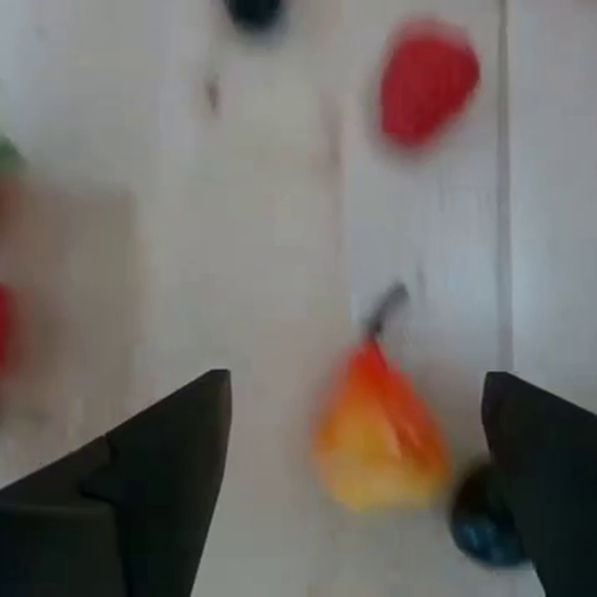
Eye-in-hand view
Which of the image's two halves, left or right, should you print if you want the raspberry in the print?
A. left
B. right
B
Which of the small orange pear-shaped fruit at (377,438) or the raspberry sits with a smaller gap to the image's lower border?
A. the raspberry
B. the small orange pear-shaped fruit
B
Would turning the camera right swing it away from or toward the raspberry?
A. toward
B. away from
A
